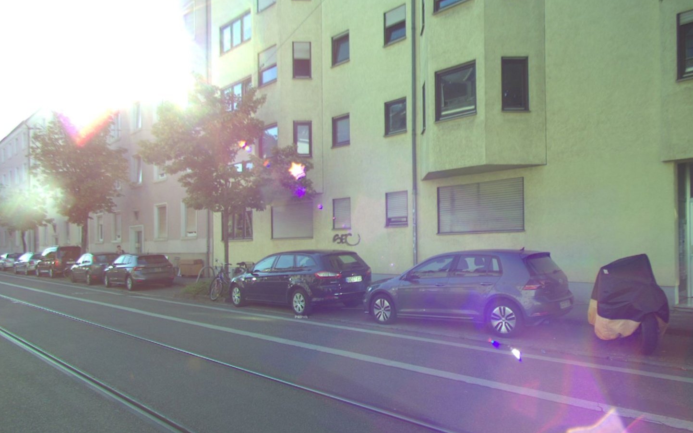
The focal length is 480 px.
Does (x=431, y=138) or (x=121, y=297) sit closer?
(x=431, y=138)

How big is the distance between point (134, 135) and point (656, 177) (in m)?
27.6

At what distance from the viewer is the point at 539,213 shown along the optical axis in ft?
36.5

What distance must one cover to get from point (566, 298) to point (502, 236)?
4.06 m

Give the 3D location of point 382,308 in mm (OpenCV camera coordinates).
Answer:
(744, 1824, 9649)

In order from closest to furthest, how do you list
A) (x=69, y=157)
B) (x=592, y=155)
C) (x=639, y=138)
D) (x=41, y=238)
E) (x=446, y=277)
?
(x=446, y=277) < (x=639, y=138) < (x=592, y=155) < (x=69, y=157) < (x=41, y=238)

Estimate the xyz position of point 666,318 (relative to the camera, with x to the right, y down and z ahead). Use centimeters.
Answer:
(426, 132, 615)

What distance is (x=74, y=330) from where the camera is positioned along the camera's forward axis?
925 cm

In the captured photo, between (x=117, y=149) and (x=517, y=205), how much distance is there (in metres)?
27.3

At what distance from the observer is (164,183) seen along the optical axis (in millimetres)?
26092

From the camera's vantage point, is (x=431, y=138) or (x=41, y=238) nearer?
(x=431, y=138)

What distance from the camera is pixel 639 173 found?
9.63 metres

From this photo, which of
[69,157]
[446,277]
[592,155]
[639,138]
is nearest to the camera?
[446,277]

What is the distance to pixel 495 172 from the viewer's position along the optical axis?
12003 millimetres

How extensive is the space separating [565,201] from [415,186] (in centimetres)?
432

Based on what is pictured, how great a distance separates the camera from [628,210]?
31.9 feet

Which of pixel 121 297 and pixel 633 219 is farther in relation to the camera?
pixel 121 297

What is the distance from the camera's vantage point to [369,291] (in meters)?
9.86

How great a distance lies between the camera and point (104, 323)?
10.1 m

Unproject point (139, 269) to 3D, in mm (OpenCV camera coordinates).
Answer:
(-8148, 2026, 19202)

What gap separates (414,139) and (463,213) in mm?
2626

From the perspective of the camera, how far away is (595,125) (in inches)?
406

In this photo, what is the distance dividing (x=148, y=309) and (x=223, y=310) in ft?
6.48
